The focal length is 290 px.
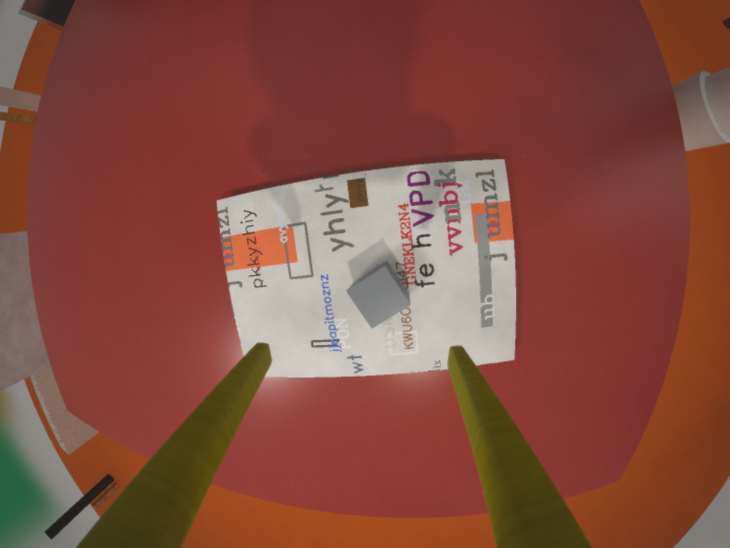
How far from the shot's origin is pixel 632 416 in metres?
0.20

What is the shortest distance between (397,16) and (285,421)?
14.48 inches

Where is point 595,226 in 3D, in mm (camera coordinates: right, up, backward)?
(185, 38, -184)

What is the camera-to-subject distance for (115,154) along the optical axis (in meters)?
0.23

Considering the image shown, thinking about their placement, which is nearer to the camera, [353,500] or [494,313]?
[494,313]

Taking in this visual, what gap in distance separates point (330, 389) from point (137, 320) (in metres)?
0.22

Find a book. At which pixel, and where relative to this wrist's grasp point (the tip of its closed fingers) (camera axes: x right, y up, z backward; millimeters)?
(351, 235), offset (-6, 56, -90)

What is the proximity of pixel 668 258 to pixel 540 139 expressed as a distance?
7.12 inches

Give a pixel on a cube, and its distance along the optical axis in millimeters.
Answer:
(379, 294), 172 millimeters

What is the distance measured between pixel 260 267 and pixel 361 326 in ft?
0.28

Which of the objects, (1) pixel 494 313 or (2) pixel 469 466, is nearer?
(1) pixel 494 313

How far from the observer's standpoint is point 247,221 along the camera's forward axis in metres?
0.20

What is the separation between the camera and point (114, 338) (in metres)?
0.26

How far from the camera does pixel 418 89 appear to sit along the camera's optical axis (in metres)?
0.19

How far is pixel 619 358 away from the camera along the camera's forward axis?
197mm

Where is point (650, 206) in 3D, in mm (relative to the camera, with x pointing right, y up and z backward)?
(258, 61, -172)

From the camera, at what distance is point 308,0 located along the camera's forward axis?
0.18 meters

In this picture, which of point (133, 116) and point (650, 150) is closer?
point (650, 150)

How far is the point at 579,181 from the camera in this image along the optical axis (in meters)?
0.18
